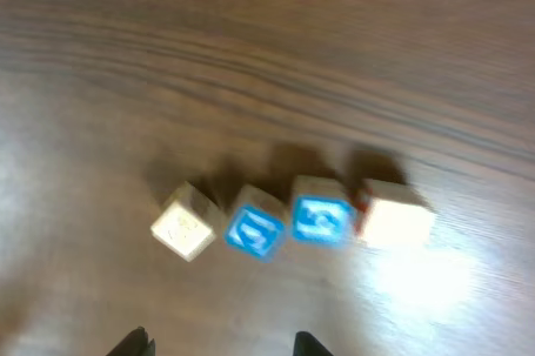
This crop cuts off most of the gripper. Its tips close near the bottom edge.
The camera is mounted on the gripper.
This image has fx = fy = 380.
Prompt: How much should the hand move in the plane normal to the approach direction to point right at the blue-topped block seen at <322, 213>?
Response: Right 6.0cm and down 2.3cm

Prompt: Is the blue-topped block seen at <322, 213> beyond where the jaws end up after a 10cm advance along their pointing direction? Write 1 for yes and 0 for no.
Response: 1

